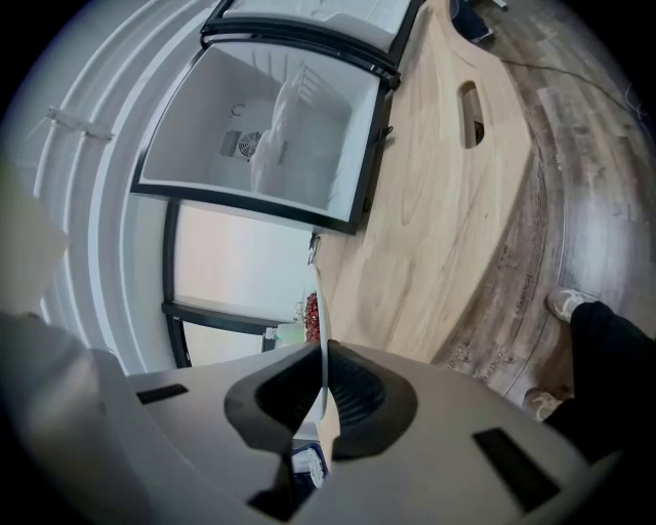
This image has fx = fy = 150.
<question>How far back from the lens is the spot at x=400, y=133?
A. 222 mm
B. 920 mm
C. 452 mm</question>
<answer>A</answer>
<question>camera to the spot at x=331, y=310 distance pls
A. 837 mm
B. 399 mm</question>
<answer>B</answer>
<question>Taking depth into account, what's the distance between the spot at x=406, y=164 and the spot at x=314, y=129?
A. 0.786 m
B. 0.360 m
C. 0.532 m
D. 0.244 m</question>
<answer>B</answer>
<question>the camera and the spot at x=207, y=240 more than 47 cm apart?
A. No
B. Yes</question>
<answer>B</answer>
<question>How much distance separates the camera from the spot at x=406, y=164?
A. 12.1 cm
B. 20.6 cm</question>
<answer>B</answer>
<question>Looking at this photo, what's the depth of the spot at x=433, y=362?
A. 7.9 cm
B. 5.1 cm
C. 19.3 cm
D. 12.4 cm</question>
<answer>D</answer>
